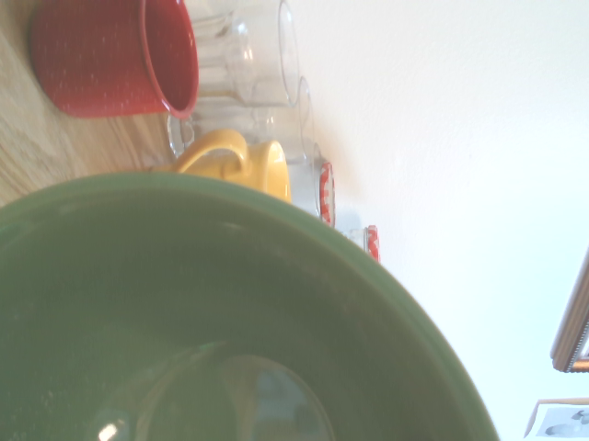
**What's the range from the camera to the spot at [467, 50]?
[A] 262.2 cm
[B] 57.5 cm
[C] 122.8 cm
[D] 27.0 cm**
B

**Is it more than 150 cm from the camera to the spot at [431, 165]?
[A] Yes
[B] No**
B

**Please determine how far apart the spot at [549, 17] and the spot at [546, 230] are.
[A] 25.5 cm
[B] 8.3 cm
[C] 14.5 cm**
A

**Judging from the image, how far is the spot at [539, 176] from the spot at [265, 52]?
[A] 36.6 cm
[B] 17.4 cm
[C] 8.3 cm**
A

